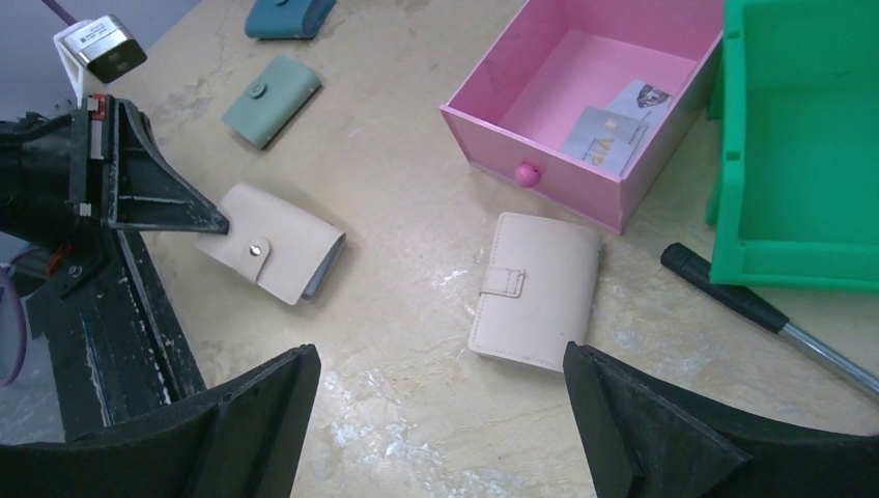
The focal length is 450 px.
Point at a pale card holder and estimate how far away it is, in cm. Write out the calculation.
Pixel: (541, 272)
Opposite edges: (522, 362), (553, 220)
Apparent size = √((553 − 522)² + (362 − 220)²) = 145 px
Physical size ≈ 10.3 cm
Distance = focal length × physical size ÷ apparent size = 450 × 10.3 ÷ 145 = 32.0 cm
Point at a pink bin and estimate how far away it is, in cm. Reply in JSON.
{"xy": [575, 47], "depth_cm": 41.3}
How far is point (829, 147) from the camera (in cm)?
30.7
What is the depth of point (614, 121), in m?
0.368
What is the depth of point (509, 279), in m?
0.314
